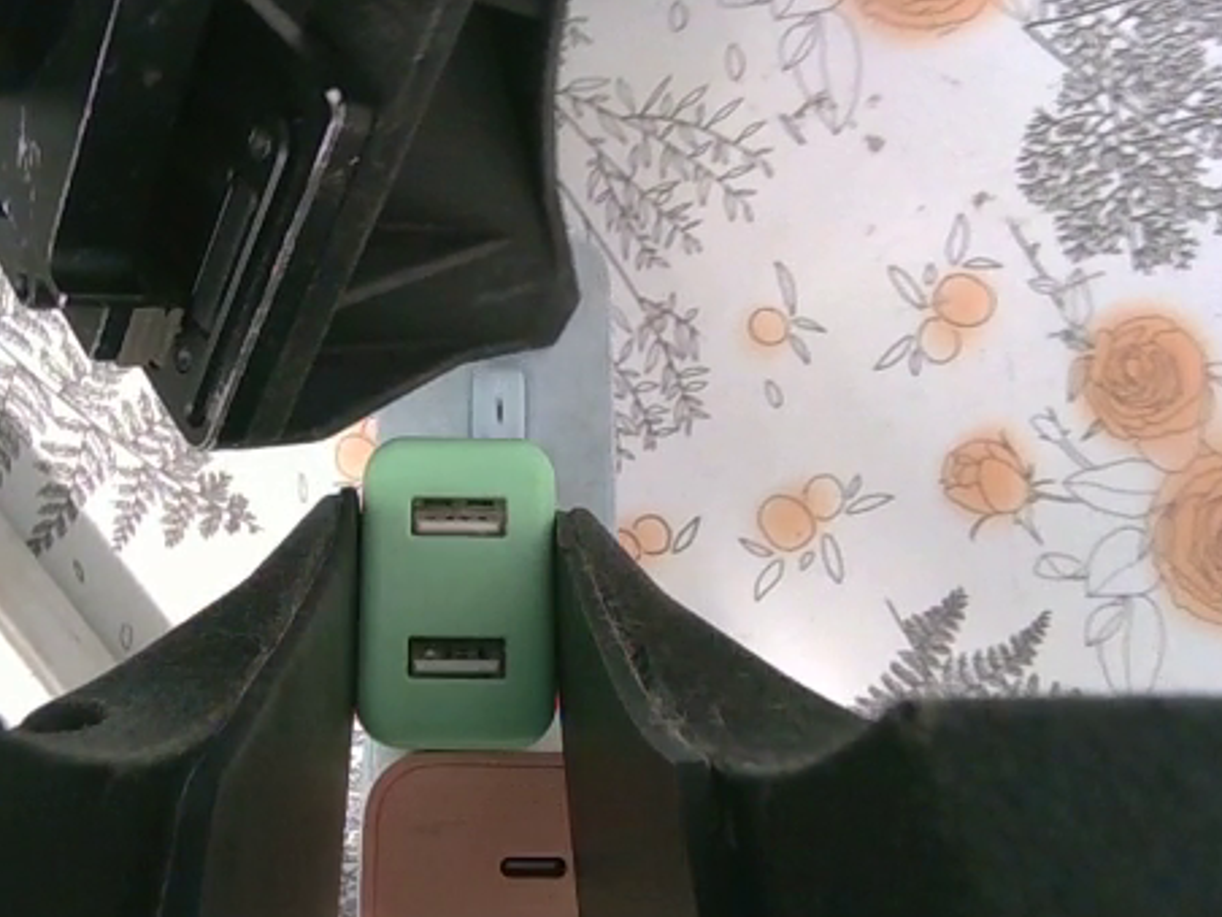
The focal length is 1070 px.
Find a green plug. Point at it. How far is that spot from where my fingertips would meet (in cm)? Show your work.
Where the fingertips would meet: pixel (460, 527), depth: about 14.9 cm
Green plug: pixel (460, 626), depth: about 13.8 cm
Forward = object depth - fingertip depth = 13.8 - 14.9 = -1.1 cm
Right of the fingertips: about 0.0 cm
Down from the fingertips: about 1.1 cm
Total distance = sqrt(forward^2 + right^2 + down^2) = sqrt((-1.1)^2 + 0.0^2 + 1.1^2) = 1.6 cm
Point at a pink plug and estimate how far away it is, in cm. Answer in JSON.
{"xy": [469, 869], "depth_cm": 14.7}
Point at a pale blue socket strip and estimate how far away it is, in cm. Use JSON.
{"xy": [501, 404], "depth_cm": 20.0}
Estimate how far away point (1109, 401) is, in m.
0.23
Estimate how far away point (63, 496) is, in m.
0.24
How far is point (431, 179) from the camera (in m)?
0.14
